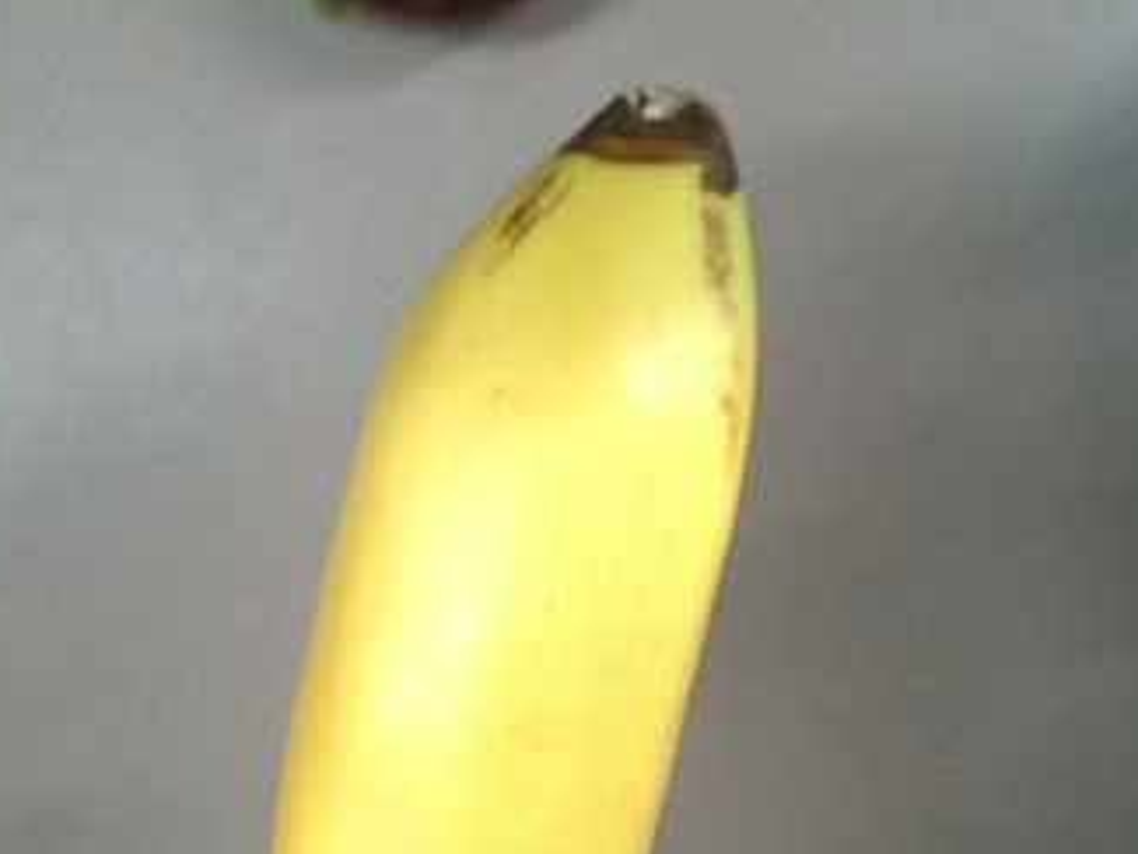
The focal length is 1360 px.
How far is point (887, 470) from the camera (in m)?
0.30
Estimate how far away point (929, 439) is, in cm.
30.1
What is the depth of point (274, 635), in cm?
31.7
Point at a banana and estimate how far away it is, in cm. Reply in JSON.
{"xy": [540, 495], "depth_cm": 11.5}
